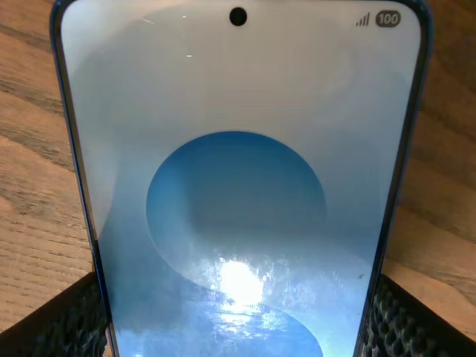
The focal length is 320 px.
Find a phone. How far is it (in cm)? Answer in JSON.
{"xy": [241, 100], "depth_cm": 6.6}
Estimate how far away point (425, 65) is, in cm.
6.6
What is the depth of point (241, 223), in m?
0.077
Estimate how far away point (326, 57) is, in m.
0.062
